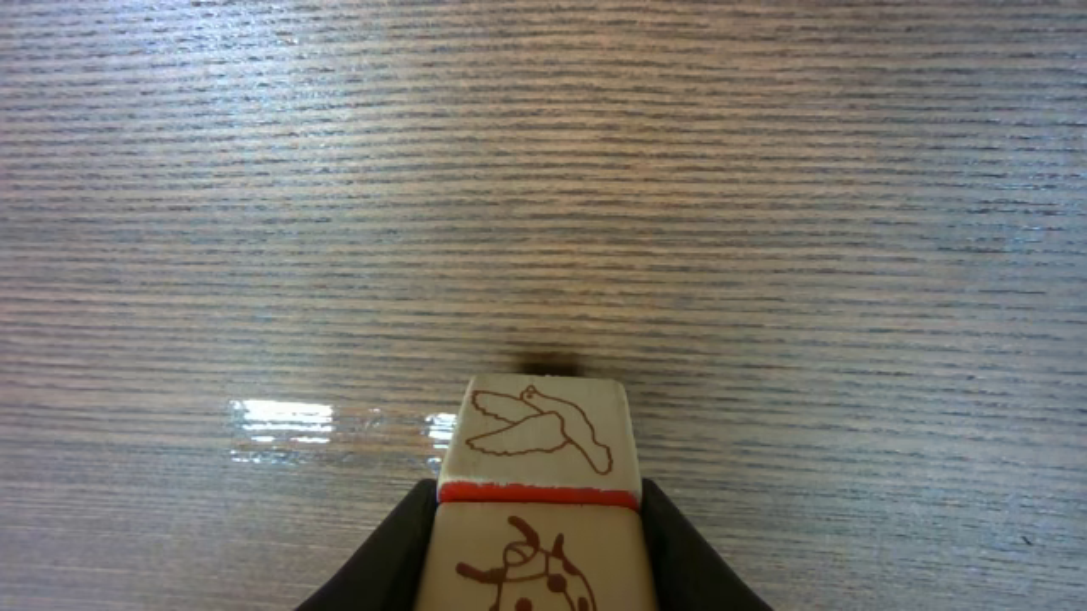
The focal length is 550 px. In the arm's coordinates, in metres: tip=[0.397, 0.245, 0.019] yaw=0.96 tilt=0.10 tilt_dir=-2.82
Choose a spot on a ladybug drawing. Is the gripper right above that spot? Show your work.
Ladybug drawing: pixel (537, 579)
Going straight down, the gripper lands at: (548, 415)
Offset right in the image ≈ 0.003 m
Offset up in the image ≈ 0.010 m, ignoring height (the point only appears below the landing spot because of the viewpoint)
Image right, in the arm's axes = (cos(yaw), sin(yaw)) = (cos(0.96), sin(0.96)) = (0.574, 0.819)
Image up, in the arm's axes = (-sin(yaw), cos(yaw)) = (-0.819, 0.574)
Move = offset right × image right + offset up × image up = 0.003 × (0.574, 0.819) + 0.010 × (-0.819, 0.574) = (-0.006, 0.008) m
Target = tip + move = (0.397, 0.245) + (-0.006, 0.008) = (0.391, 0.253) m
Length of the move = √((-0.006)² + 0.008²) = 0.010 m
Lined up (within 0.02 m)? 0.010 < 0.02, so yes
